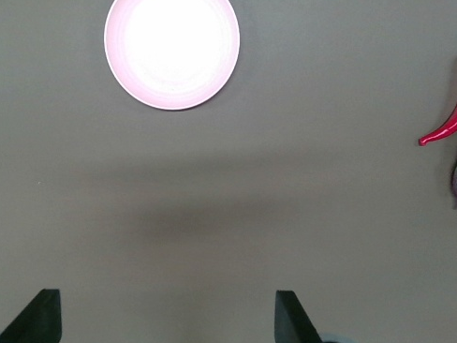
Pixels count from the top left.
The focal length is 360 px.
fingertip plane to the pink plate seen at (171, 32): 39.2 cm
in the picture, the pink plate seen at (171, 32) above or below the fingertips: above
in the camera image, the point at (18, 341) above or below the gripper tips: below
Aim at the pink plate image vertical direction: up
